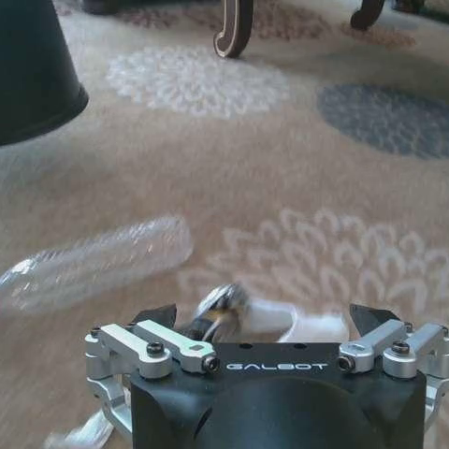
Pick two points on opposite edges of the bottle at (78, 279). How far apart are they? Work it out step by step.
Physical size ~ 5.9 cm
Edge pixels: (69, 247), (84, 299)
Size in the image = sqrt((84 - 69)**2 + (299 - 247)**2) = 54 px
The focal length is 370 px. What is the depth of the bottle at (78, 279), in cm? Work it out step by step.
Distance from the camera = focal length * physical size / size in the image = 370 * 5.9 / 54 = 40.4 cm
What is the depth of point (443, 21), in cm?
163.6
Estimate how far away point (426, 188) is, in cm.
63.5
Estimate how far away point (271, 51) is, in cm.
109.1
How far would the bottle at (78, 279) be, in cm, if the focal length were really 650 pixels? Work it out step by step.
Distance from the camera = focal length * physical size / size in the image = 650 * 5.9 / 54 = 71.0 cm
